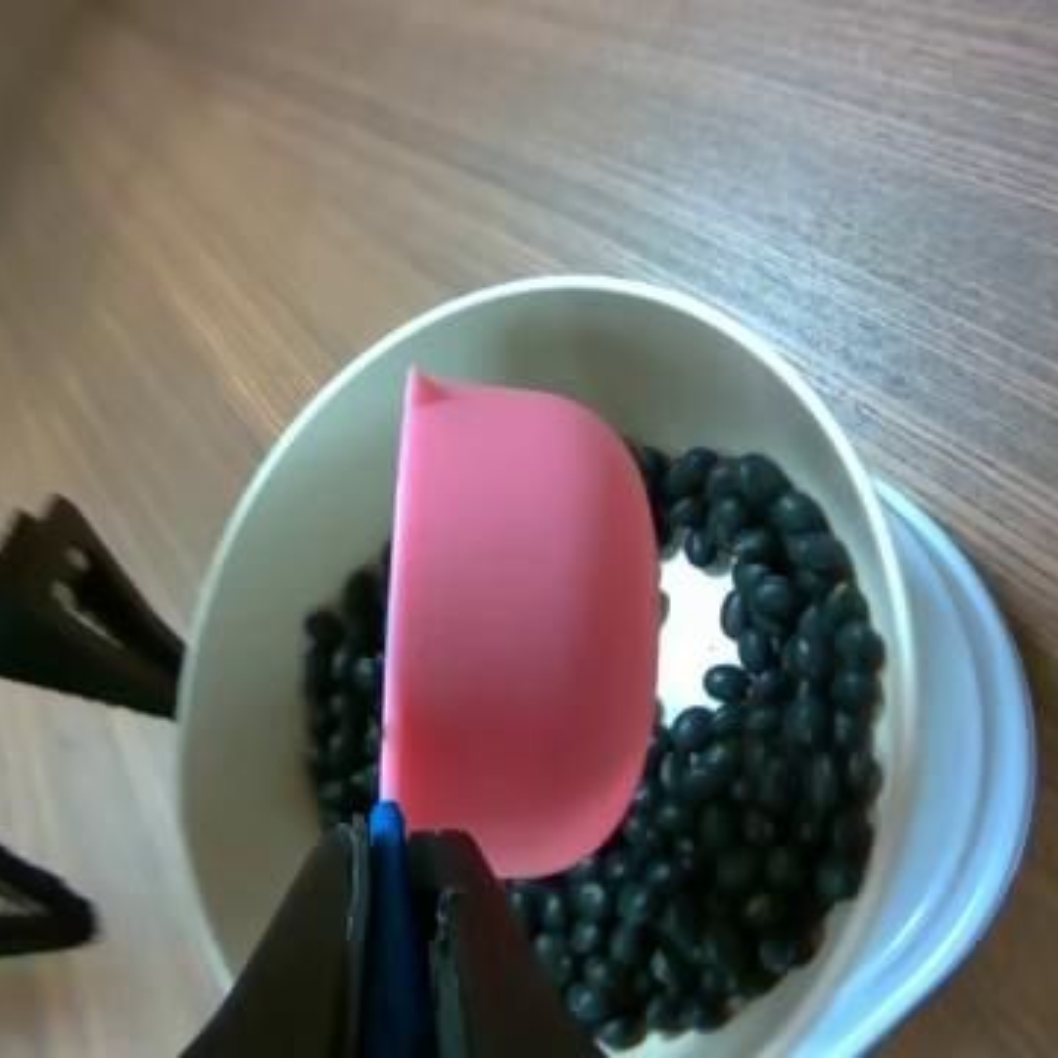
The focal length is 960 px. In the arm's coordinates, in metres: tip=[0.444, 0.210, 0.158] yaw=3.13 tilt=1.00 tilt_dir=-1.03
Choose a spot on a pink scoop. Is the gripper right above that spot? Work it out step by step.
Pink scoop: at (524, 571)
Spot straight below the gripper: (791, 884)
Error right in the picture ≈ 0.001 m
Error up in the picture ≈ 0.038 m
Picture right, in the arm's axes = (cos(yaw), sin(yaw)) = (cos(3.13), sin(3.13)) = (-1.000, 0.012)
Picture up, in the arm's axes = (-sin(yaw), cos(yaw)) = (-0.012, -1.000)
Move = error right × picture right + error up × picture up = 0.001 × (-1.000, 0.012) + 0.038 × (-0.012, -1.000) = (-0.001, -0.038) m
New position = tip + move = (0.444, 0.210) + (-0.001, -0.038) = (0.443, 0.172) m
Length of the move = √((-0.001)² + (-0.038)²) = 0.038 m
Lined up (within 0.02 m)? 0.038 ≥ 0.02, so no
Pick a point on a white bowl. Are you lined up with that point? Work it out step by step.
White bowl: at (609, 342)
Spot straight below the gripper: (791, 884)
Error right in the picture ≈ -0.014 m
Error up in the picture ≈ 0.109 m
Picture right, in the arm's axes = (cos(yaw), sin(yaw)) = (cos(3.13), sin(3.13)) = (-1.000, 0.012)
Picture up, in the arm's axes = (-sin(yaw), cos(yaw)) = (-0.012, -1.000)
Move = error right × picture right + error up × picture up = -0.014 × (-1.000, 0.012) + 0.109 × (-0.012, -1.000) = (0.013, -0.109) m
New position = tip + move = (0.444, 0.210) + (0.013, -0.109) = (0.457, 0.101) m
Length of the move = √(0.013² + (-0.109)²) = 0.110 m
Lined up (within 0.02 m)? 0.110 ≥ 0.02, so no
